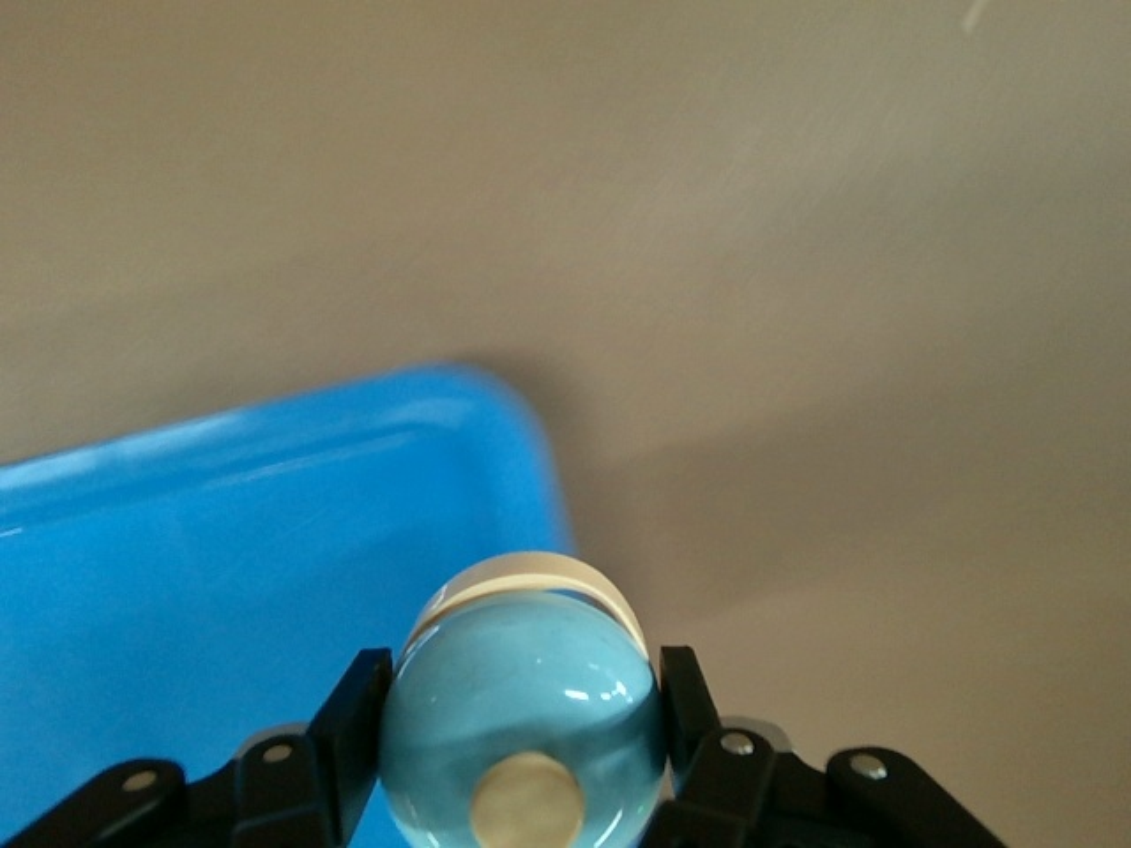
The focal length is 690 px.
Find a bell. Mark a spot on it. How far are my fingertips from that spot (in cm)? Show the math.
Where the fingertips would meet: pixel (524, 675), depth ≈ 16.4 cm
Bell: pixel (518, 705), depth ≈ 12.2 cm
Forward = object depth − fingertip depth = 12.2 − 16.4 = -4.2 cm
Right of the fingertips ≈ 0.2 cm
Down from the fingertips ≈ -1.0 cm
Straight-line distance = √(forward² + right² + down²) = √((-4.2)² + 0.2² + (-1.0)²) = 4.3 cm
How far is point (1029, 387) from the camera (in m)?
0.252
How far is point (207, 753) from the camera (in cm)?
25.6
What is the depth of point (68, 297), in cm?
22.8
